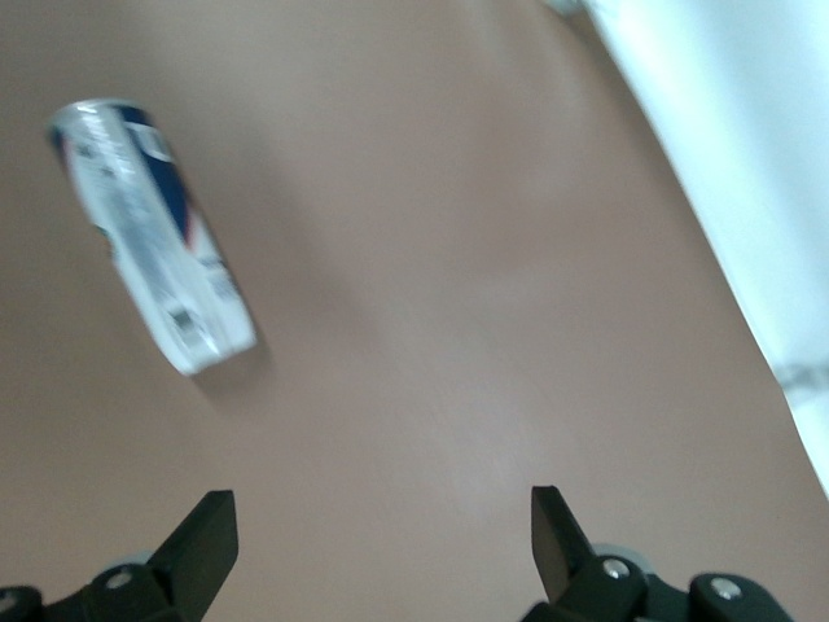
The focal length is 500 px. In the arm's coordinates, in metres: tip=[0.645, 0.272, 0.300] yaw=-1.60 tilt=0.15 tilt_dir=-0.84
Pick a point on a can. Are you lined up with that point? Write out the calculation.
Can: at (119, 162)
Going straight down, the gripper lands at: (367, 373)
Offset right in the image ≈ -0.179 m
Offset up in the image ≈ 0.170 m
Image right, in the arm's axes = (cos(yaw), sin(yaw)) = (cos(-1.60), sin(-1.60)) = (-0.029, -1.000)
Image up, in the arm's axes = (-sin(yaw), cos(yaw)) = (1.000, -0.029)
Move = offset right × image right + offset up × image up = -0.179 × (-0.029, -1.000) + 0.170 × (1.000, -0.029) = (0.175, 0.174) m
Goal = tip + move = (0.645, 0.272) + (0.175, 0.174) = (0.820, 0.446) m
Distance to move = √(0.175² + 0.174²) = 0.247 m
Lined up (within 0.02 m)? 0.247 ≥ 0.02, so no
